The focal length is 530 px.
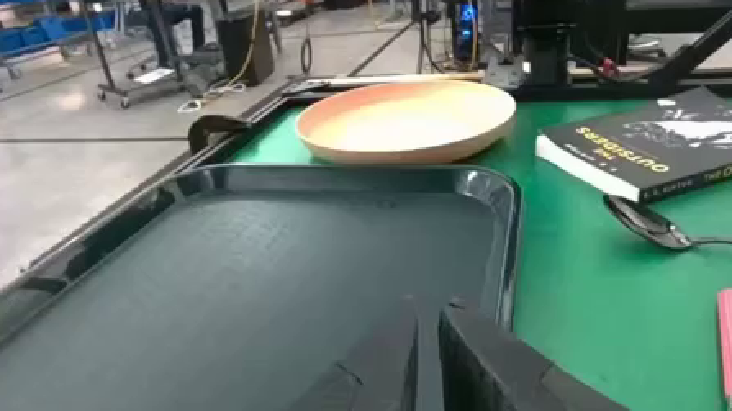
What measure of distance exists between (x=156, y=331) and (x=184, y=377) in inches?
2.28

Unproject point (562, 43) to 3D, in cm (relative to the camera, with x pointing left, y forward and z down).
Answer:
(-24.8, 66.9, -20.4)

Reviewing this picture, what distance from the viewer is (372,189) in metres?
0.527

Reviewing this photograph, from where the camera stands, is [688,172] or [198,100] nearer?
[688,172]

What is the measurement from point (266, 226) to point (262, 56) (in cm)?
352.4

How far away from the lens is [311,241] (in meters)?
0.447

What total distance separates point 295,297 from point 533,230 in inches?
7.68

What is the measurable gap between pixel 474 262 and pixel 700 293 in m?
0.147

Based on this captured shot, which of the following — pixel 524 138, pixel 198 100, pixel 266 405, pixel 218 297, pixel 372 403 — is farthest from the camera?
pixel 198 100

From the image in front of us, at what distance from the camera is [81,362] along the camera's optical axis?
33.9 centimetres

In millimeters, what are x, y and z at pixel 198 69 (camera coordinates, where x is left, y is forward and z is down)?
(1235, 3984, -1002)

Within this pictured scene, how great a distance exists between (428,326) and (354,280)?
0.960 feet

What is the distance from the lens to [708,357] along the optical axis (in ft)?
0.922

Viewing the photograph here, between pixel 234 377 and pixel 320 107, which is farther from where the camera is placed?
pixel 320 107

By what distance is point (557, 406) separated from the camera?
0.060 meters

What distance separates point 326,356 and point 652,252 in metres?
0.244

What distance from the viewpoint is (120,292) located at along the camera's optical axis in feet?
1.351

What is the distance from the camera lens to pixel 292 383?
0.990 ft

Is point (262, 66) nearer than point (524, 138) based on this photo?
No

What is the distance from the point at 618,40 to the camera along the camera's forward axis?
3.074ft

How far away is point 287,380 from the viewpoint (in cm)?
30.2

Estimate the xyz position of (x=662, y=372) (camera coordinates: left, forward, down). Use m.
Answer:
(-0.158, 0.274, 0.089)

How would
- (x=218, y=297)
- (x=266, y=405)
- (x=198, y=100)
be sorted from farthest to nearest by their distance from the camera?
(x=198, y=100) > (x=218, y=297) > (x=266, y=405)
